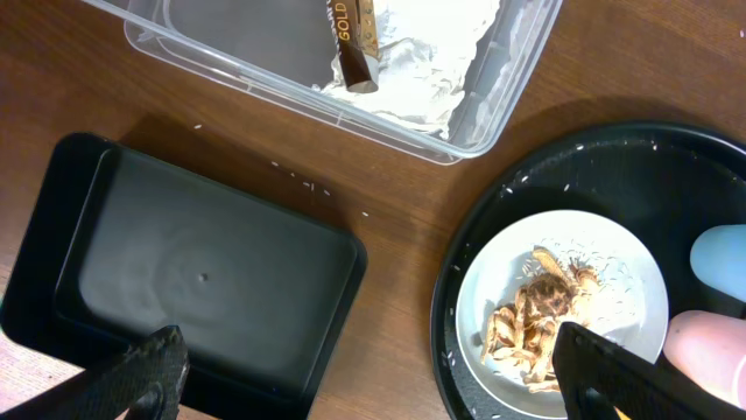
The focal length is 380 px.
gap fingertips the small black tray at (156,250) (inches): 12.7
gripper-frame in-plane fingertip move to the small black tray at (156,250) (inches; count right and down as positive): [-7.9, 4.5]
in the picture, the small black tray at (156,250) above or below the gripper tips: above
